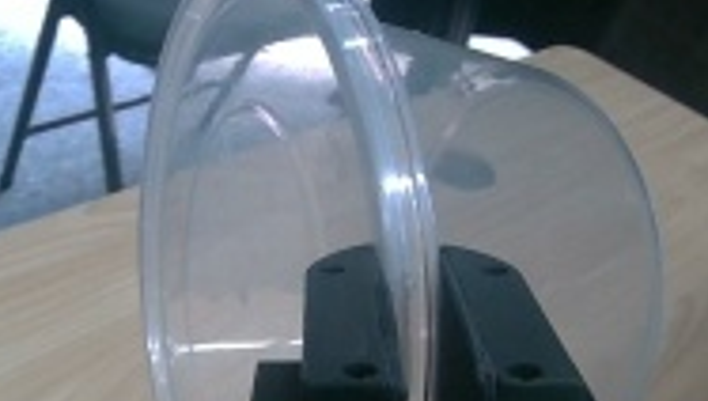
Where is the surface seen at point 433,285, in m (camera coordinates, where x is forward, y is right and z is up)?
(0.099, 0.009, -0.010)

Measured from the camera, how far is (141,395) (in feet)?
1.178

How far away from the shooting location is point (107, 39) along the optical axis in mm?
1005

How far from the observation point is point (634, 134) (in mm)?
647

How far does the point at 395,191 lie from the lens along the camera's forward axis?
0.100 metres

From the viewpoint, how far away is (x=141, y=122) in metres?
1.565

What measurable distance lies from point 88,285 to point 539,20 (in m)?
1.494

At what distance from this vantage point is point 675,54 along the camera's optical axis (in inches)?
60.92

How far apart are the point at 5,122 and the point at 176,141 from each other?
1.467 metres

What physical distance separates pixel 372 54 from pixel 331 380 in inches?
1.90

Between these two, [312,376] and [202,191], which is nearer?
[312,376]

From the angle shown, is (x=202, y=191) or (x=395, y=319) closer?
(x=395, y=319)

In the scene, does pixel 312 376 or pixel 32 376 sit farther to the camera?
pixel 32 376

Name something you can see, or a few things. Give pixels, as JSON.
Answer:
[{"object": "cup", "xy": [513, 194]}]

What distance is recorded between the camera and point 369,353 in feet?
0.273

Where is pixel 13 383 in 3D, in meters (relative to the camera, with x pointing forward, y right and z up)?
(0.350, -0.150, -0.081)

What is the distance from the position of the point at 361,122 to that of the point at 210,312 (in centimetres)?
10.3

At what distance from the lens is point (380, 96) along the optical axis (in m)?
0.105
